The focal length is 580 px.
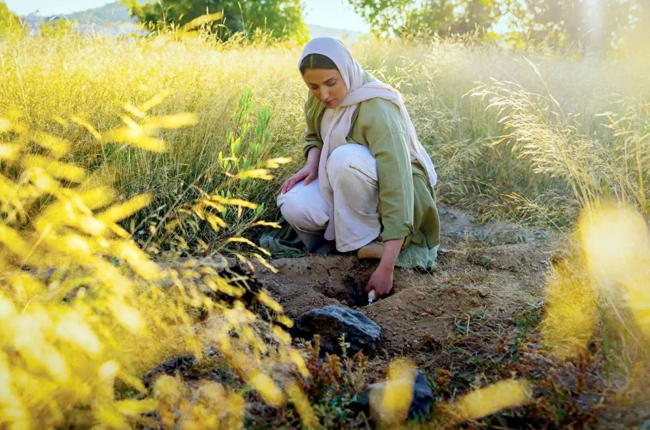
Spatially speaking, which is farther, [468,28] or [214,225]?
[468,28]

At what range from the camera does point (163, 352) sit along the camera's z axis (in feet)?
6.22

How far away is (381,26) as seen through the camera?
12.8 meters

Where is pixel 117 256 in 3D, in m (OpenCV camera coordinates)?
(-0.80, 0.16, 2.21)

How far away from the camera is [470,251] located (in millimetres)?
3400

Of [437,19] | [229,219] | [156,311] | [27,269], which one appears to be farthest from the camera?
[437,19]

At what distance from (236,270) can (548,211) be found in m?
2.59

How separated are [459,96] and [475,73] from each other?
26.8 inches

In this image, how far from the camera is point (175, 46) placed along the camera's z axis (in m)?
4.81

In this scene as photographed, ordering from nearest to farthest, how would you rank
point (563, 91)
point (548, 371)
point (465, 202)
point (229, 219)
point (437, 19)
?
point (548, 371) < point (229, 219) < point (465, 202) < point (563, 91) < point (437, 19)

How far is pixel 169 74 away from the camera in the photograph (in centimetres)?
393

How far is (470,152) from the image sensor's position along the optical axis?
15.1 feet

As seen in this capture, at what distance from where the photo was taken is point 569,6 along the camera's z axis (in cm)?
1447

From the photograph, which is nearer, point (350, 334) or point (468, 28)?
point (350, 334)

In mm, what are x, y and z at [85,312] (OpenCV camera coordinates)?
(-692, 281, 1662)

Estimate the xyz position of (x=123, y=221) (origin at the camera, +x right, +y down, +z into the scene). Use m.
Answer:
(-1.14, 0.04, 3.26)

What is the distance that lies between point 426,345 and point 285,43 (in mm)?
6981

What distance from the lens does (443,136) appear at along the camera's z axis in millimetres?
4965

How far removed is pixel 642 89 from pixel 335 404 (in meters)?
4.41

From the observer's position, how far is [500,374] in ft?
6.06

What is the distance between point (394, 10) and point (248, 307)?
12.0 meters

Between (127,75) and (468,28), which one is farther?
(468,28)

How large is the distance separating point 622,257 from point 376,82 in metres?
1.56
